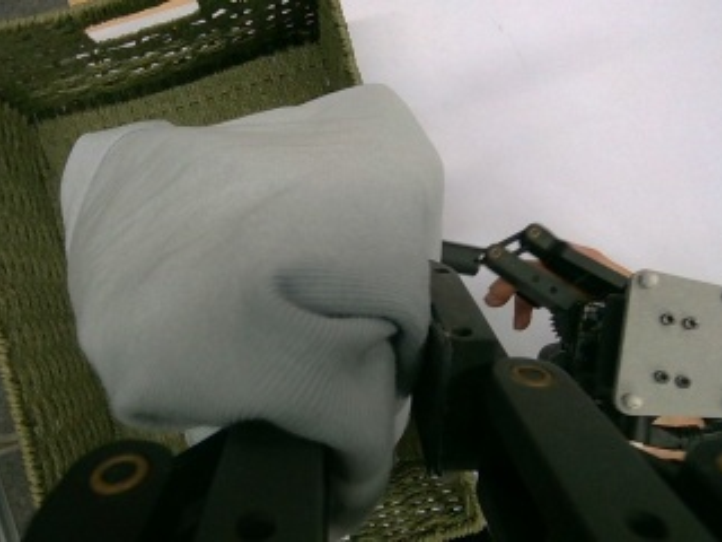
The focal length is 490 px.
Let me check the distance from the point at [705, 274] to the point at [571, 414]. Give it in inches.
The distance is about 18.0 in.
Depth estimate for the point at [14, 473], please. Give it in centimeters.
It's 104.4 cm away.
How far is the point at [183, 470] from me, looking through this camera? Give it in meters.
Approximately 0.064 m.
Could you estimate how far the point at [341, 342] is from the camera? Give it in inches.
Somewhere near 2.8 in.
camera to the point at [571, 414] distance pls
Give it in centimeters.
It's 6.7 cm away.
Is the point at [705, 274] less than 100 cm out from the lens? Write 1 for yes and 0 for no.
1
